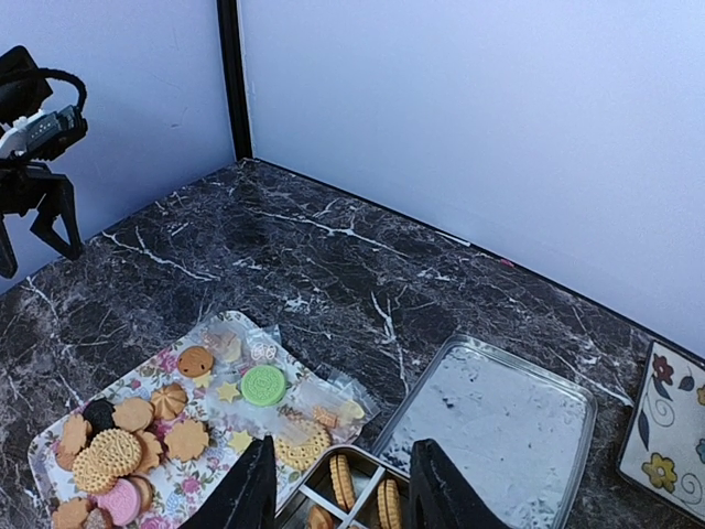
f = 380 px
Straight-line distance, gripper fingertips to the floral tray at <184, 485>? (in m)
It's 0.265 metres.

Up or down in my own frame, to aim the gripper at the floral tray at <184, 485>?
For pointing at the floral tray at <184, 485>, the required vertical shift in the tool frame is down.

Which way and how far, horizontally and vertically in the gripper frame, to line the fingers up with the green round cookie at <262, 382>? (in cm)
It's 7.9 centimetres to the left and 16.7 centimetres down in the gripper's frame.

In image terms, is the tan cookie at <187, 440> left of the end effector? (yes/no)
Yes

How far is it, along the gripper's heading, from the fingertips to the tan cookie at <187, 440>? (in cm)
Still 13.4 centimetres.

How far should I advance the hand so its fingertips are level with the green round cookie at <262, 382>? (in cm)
20.5 centimetres along the approach axis.

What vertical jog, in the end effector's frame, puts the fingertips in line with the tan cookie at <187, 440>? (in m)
The up/down offset of the tan cookie at <187, 440> from the tool axis, in gripper coordinates, is 0.179 metres down.

